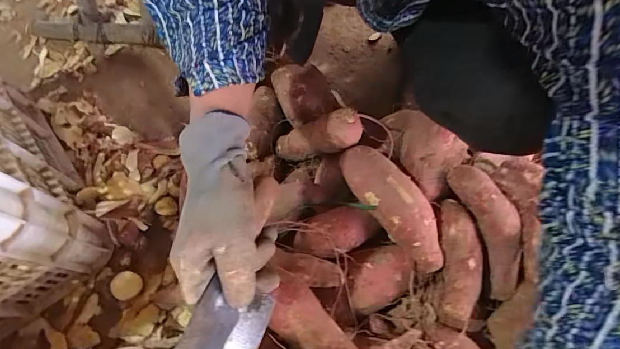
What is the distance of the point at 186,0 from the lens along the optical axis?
1.104ft

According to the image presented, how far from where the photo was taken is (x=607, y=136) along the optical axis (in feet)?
0.590

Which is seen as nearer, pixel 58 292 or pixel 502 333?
pixel 502 333

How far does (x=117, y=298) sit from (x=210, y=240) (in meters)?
0.313

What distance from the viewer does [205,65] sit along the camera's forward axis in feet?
1.082

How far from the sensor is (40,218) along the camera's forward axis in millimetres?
398

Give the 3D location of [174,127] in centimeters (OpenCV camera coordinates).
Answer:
(-21.5, -7.5, 60.8)

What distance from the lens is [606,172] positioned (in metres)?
0.191

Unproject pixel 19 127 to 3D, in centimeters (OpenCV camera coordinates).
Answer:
(-38.0, -6.1, 50.3)

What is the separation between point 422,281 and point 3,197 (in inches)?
16.63

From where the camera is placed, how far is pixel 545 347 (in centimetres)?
23.9

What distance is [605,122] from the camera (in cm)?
17.8

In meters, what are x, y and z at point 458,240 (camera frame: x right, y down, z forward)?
(0.154, 0.069, 0.399)

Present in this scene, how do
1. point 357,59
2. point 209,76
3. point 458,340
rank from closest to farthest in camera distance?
point 209,76
point 458,340
point 357,59

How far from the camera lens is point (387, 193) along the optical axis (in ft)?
1.327

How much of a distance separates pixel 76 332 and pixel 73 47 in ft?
1.540

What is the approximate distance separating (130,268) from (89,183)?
0.493 feet

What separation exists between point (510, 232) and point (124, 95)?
1.957ft

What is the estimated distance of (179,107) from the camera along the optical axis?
0.622 meters

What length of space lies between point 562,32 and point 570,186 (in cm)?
9.0

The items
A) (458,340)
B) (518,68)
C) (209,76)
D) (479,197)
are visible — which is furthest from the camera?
(479,197)

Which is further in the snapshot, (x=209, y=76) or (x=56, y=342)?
(x=56, y=342)

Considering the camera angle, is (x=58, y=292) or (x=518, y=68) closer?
(x=518, y=68)
